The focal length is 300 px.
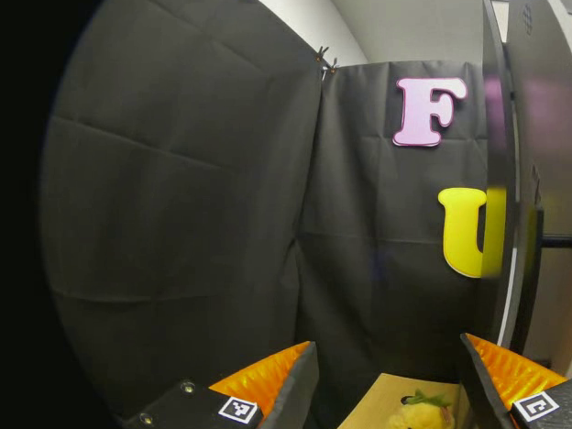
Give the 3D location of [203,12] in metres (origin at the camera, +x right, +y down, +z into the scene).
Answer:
(-0.380, -0.779, 0.781)

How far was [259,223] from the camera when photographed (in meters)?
1.09

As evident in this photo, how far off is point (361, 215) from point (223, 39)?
92.2cm

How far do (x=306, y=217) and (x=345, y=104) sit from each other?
0.60 metres

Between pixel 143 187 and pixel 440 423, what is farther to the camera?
pixel 143 187

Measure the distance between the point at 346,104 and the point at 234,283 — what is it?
0.97m

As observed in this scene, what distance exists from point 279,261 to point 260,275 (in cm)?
11.0

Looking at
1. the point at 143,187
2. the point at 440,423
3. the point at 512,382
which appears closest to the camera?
the point at 512,382

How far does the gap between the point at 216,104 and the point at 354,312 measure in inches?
38.30

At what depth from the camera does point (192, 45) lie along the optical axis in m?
0.79

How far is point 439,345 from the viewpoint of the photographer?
0.83 m

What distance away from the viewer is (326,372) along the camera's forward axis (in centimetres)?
107.2

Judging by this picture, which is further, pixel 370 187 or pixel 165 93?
pixel 370 187

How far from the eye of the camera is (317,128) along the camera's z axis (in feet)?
4.16

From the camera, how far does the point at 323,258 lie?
1.13 meters

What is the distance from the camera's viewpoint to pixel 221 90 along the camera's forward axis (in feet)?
3.03

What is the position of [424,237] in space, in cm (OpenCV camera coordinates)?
(46.5, 9.5, 90.5)

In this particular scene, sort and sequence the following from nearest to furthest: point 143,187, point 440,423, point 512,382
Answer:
1. point 512,382
2. point 440,423
3. point 143,187

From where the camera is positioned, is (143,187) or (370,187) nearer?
(143,187)

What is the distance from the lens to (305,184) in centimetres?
125.1

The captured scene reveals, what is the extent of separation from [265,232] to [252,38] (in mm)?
866

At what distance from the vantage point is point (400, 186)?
0.99 m

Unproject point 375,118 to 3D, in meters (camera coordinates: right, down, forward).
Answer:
(0.354, -0.458, 1.121)
